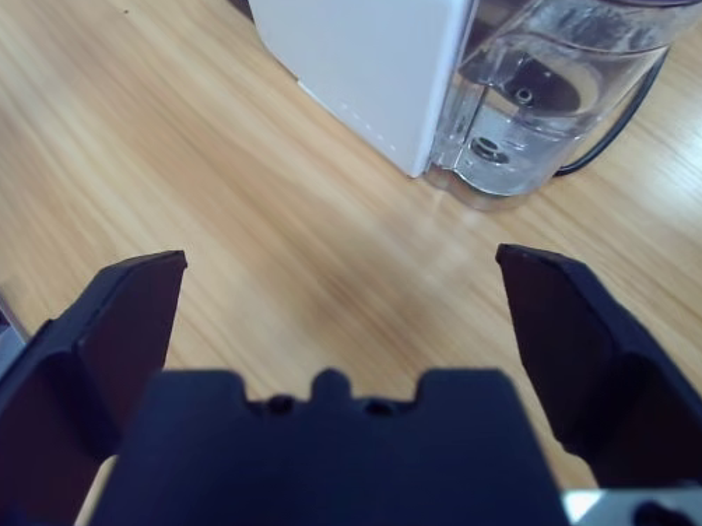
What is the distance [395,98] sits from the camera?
0.241 m

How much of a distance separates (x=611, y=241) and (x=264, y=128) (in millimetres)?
255

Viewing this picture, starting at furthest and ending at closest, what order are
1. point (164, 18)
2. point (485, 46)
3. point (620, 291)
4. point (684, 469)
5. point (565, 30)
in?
point (164, 18) > point (620, 291) > point (485, 46) > point (565, 30) > point (684, 469)

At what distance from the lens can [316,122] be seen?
0.317 meters

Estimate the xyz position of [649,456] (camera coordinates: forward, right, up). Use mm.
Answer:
(73, 52, -34)

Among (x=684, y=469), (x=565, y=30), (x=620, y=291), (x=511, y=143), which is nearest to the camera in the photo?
(x=684, y=469)

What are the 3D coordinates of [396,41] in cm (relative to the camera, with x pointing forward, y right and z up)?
(20.4, 2.2, 10.6)

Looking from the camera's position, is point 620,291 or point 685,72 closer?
point 620,291

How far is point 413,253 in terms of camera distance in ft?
0.931

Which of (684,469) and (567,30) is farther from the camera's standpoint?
(567,30)

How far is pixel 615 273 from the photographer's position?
27.6 cm

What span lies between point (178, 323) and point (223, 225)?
2.93 inches

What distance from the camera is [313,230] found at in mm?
291

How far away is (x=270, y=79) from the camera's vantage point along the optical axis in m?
0.329

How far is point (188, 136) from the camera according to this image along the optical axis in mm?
316

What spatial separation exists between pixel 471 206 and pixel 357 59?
122mm

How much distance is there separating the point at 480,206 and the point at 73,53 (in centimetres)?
35.7

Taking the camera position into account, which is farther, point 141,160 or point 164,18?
point 164,18

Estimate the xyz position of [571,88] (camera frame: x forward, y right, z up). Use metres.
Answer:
(0.178, 0.091, 0.072)

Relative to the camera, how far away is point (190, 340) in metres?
0.269

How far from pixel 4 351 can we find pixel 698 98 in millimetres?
517

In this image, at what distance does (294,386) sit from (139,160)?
0.681 ft

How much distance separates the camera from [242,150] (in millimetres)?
311
